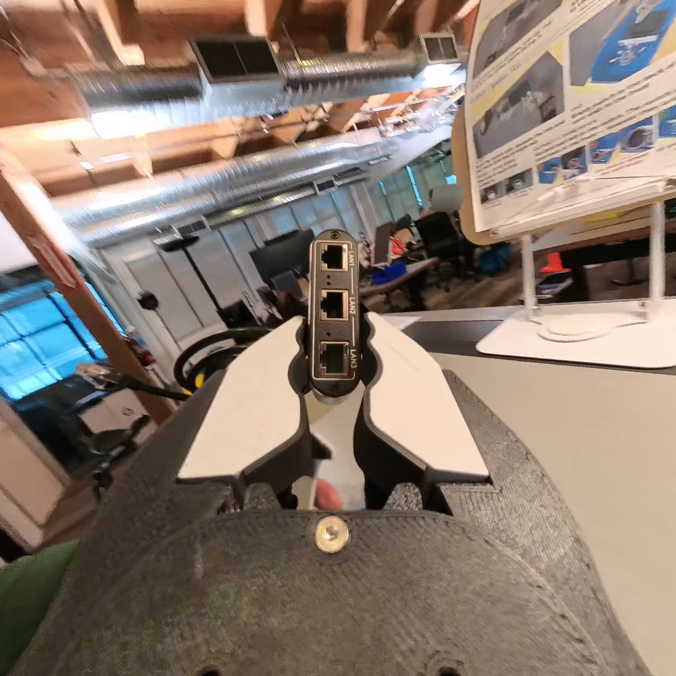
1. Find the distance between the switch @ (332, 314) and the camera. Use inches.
Its depth is about 4.8in.
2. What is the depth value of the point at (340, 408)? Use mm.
483mm or so.
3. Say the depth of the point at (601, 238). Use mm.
1232mm or so.
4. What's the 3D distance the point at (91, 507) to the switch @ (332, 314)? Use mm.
I get 3623mm.
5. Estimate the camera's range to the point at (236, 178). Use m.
Maybe 4.723m.
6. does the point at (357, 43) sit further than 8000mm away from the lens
Nope.
